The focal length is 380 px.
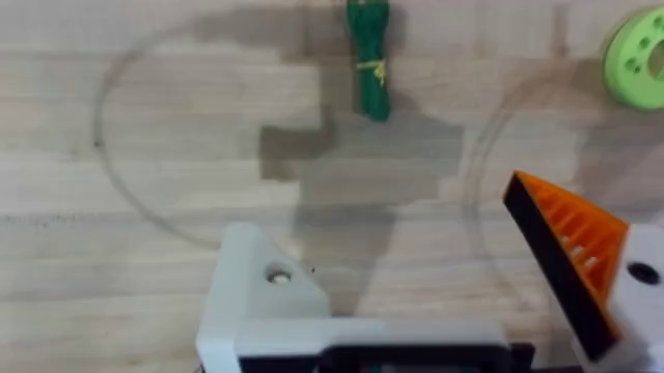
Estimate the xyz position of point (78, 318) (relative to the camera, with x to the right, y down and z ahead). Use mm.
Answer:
(-238, 122, 358)

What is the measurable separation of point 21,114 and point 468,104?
39.0 cm

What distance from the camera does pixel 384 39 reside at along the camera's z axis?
0.33 m

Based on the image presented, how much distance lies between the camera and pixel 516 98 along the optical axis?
1.167 feet

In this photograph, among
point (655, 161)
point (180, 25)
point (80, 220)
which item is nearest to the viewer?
point (180, 25)

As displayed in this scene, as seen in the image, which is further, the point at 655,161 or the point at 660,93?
the point at 655,161

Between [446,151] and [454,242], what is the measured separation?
0.306 ft

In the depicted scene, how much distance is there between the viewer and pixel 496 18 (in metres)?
0.34

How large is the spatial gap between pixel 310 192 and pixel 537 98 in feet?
0.76

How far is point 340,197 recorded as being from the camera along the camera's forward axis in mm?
359

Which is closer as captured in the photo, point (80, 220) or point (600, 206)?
point (80, 220)

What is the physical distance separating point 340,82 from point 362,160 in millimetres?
73

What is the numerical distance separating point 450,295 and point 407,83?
220mm

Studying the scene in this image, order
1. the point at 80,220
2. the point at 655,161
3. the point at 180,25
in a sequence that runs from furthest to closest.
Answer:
the point at 655,161 → the point at 80,220 → the point at 180,25

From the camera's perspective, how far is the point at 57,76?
31.3 centimetres

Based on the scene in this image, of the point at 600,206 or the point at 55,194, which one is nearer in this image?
the point at 55,194

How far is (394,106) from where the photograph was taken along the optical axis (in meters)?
0.35

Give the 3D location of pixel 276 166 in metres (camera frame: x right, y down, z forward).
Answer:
(-0.048, -0.022, 0.347)

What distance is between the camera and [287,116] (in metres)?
0.34

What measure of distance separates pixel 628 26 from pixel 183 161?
415mm

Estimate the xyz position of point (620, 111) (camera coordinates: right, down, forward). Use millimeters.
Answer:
(284, -77, 368)

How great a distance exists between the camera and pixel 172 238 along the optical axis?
351 millimetres

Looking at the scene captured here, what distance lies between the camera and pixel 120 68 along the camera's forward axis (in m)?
0.32
